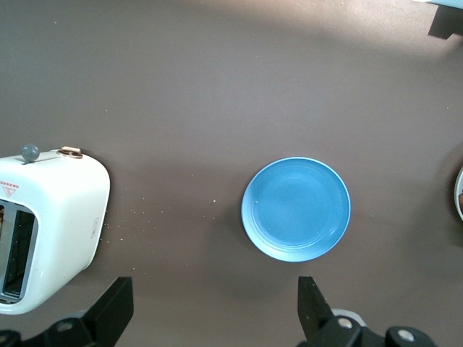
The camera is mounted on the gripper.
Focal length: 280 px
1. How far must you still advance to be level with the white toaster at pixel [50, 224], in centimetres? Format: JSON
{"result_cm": 21.0}
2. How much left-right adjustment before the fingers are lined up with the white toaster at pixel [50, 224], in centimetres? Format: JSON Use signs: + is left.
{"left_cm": 23.8}
